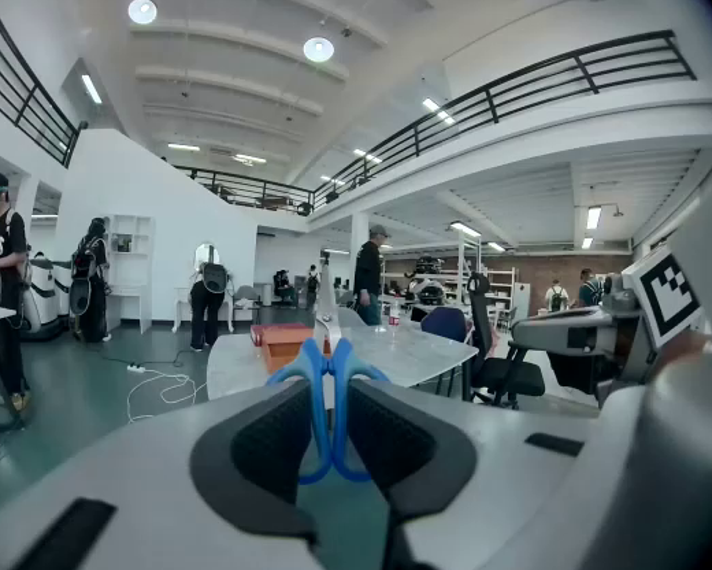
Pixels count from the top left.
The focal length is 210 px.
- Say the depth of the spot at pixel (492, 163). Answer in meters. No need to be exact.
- 2.0 m
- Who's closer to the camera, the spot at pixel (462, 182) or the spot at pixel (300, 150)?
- the spot at pixel (462, 182)
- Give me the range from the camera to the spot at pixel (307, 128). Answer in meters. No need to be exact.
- 5.8 m
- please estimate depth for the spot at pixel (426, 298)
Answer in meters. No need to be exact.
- 2.8 m
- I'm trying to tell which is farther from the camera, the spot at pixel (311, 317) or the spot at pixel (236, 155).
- the spot at pixel (236, 155)
